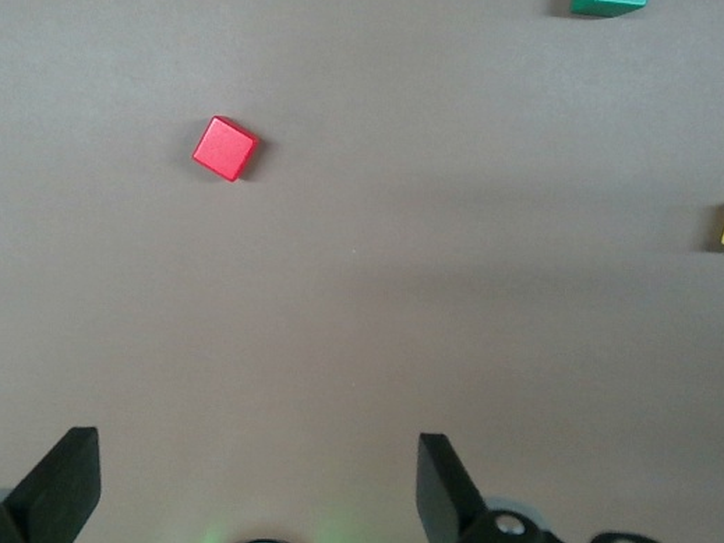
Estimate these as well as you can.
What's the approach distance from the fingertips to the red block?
15.4 inches

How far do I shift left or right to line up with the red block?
left by 2.3 inches

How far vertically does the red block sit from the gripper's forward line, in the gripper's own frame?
up by 5.5 inches

